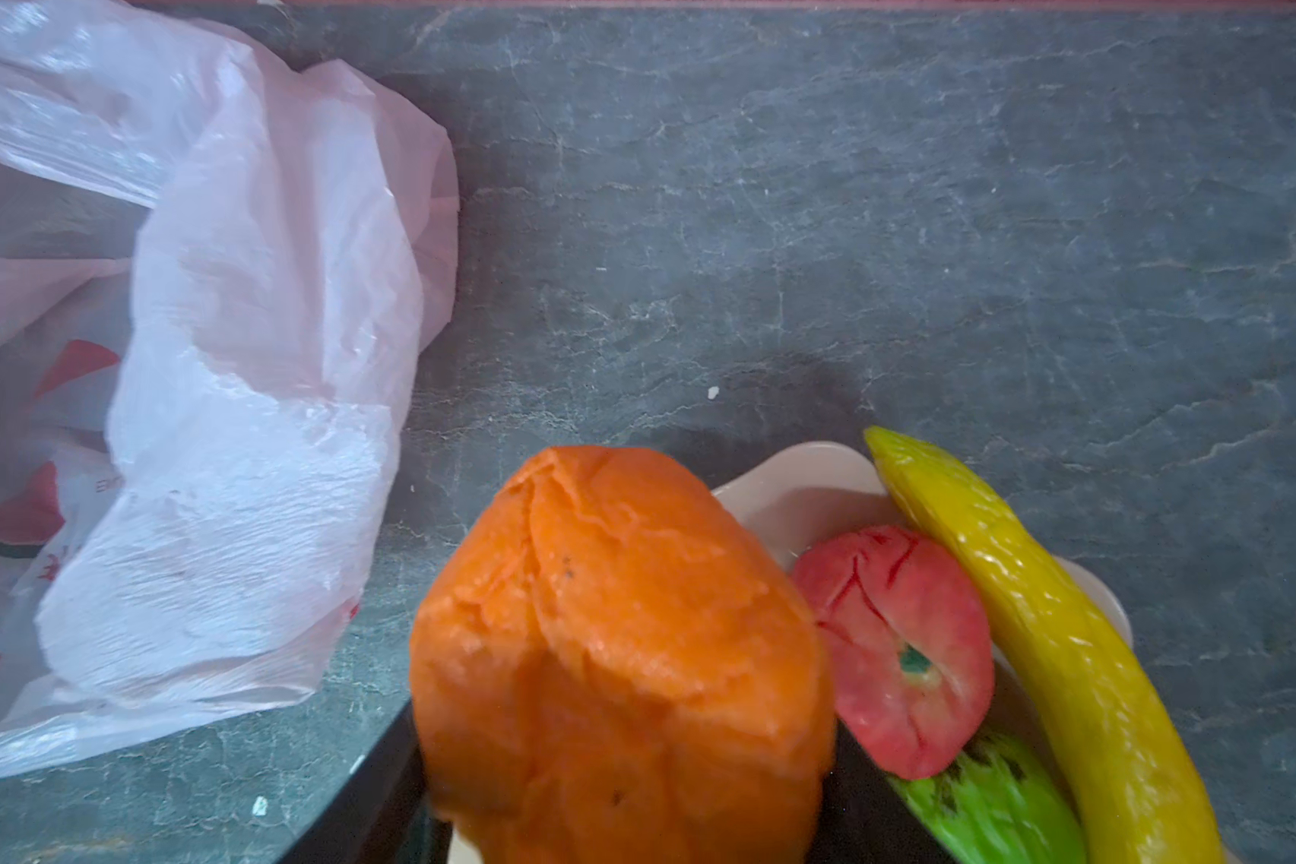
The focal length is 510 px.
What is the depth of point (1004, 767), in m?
0.156
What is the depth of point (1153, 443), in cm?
25.2
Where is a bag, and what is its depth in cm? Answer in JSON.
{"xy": [170, 223], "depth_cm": 16.4}
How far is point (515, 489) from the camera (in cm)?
9.2
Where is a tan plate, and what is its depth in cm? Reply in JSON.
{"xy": [814, 492], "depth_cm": 20.2}
